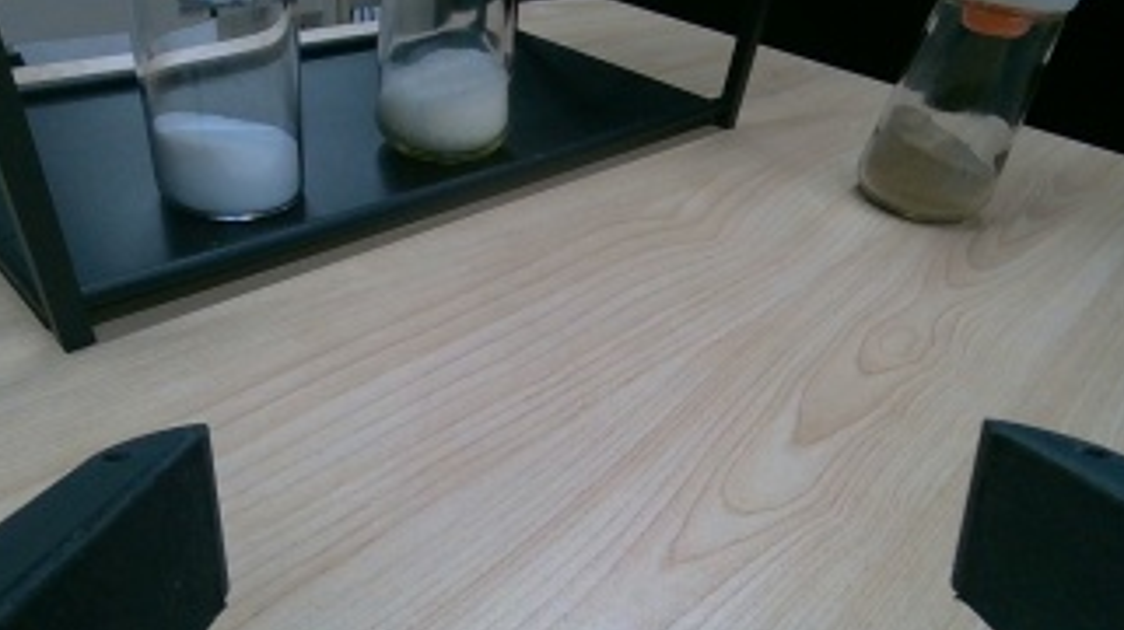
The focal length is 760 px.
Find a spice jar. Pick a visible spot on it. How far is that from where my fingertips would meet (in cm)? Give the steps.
Where the fingertips would meet: pixel (572, 454), depth ≈ 11.4 cm
Spice jar: pixel (968, 103), depth ≈ 35.4 cm
Ahead = object depth - fingertip depth = 35.4 - 11.4 = 24.0 cm
Right of the fingertips ≈ 20.7 cm
Down from the fingertips ≈ -14.9 cm
Total distance = √(ahead² + right² + down²) = √(24.0² + 20.7² + (-14.9)²) = 35.0 cm
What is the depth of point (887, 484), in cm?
23.4
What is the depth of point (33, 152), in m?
0.214
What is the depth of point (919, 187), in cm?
38.3
